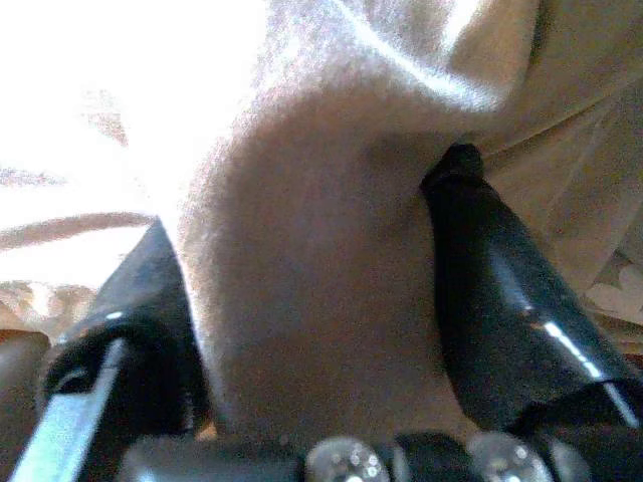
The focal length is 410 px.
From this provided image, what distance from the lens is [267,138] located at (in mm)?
51

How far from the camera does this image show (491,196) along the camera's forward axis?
66 mm

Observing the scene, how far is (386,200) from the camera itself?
62 mm

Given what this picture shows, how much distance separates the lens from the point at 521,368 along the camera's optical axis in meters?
0.054

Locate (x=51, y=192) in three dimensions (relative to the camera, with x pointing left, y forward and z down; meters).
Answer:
(0.059, 0.089, -0.010)

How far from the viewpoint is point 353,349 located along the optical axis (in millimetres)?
62

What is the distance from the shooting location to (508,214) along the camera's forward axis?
6.2 cm

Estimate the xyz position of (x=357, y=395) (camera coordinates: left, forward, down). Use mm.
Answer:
(-6, 63, 25)

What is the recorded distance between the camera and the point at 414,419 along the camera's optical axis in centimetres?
6.8

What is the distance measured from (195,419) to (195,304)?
1.6 centimetres

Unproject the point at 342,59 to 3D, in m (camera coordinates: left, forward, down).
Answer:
(-0.003, 0.053, -0.023)

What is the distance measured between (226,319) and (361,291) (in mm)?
21

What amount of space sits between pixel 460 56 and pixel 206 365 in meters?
0.055

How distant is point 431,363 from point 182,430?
0.040m

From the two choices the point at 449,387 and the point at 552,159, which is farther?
the point at 552,159

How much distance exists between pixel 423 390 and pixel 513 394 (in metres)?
0.017

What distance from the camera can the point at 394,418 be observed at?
6.6cm

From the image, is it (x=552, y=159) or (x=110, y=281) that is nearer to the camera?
(x=110, y=281)

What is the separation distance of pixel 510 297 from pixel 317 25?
4.5 centimetres

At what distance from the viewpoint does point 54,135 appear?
8.5 cm

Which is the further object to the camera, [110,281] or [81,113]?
[81,113]
